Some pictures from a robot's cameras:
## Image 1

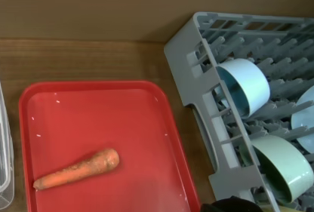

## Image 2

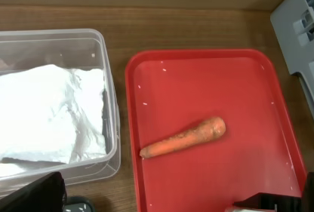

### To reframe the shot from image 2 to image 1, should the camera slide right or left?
right

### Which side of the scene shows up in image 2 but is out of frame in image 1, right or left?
left

